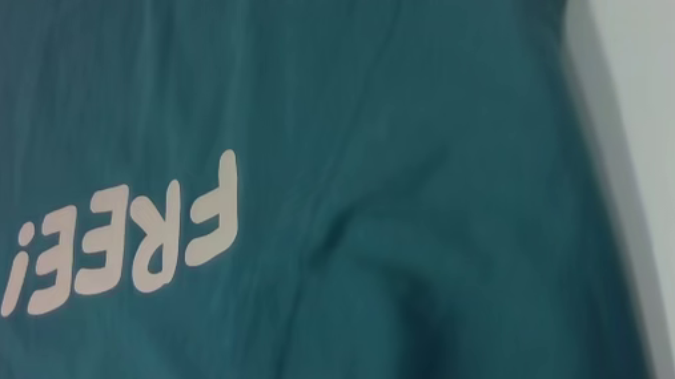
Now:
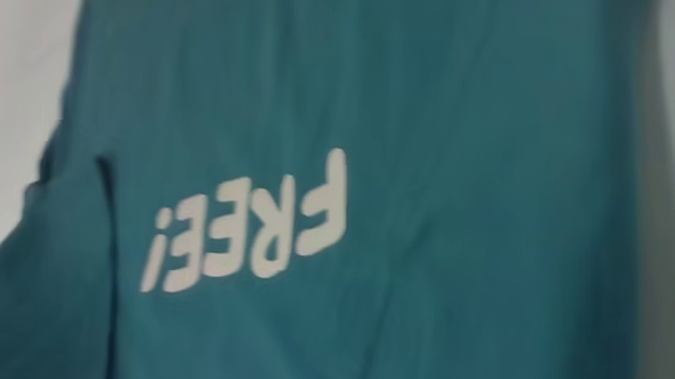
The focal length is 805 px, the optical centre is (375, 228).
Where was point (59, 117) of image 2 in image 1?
out of view
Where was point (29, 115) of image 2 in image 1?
out of view
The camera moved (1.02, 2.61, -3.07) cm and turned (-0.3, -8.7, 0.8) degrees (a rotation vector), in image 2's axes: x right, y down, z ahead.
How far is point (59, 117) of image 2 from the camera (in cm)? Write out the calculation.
Match in image 1: out of view, so can't triangulate
Estimated depth ≈ 64.3 cm
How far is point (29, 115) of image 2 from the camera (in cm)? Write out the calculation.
Match in image 1: out of view, so can't triangulate
Estimated depth ≈ 72.0 cm
